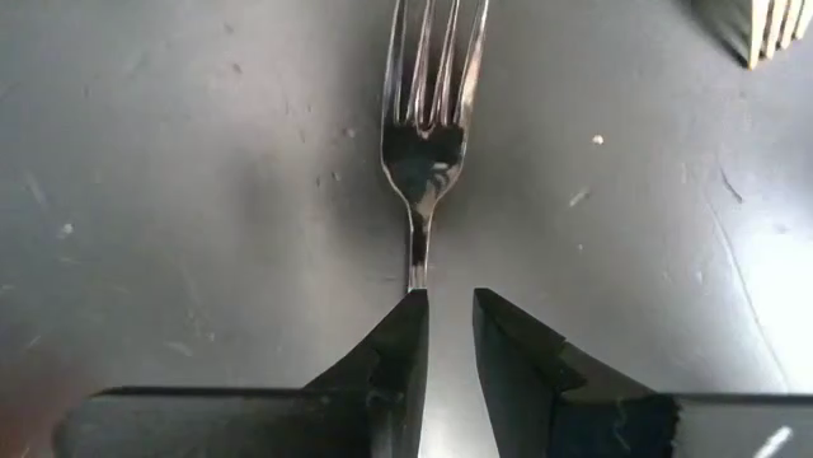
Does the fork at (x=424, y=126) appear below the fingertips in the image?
no
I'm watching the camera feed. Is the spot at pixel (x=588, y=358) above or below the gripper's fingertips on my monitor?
below
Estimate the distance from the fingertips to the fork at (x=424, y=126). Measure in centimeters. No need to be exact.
5
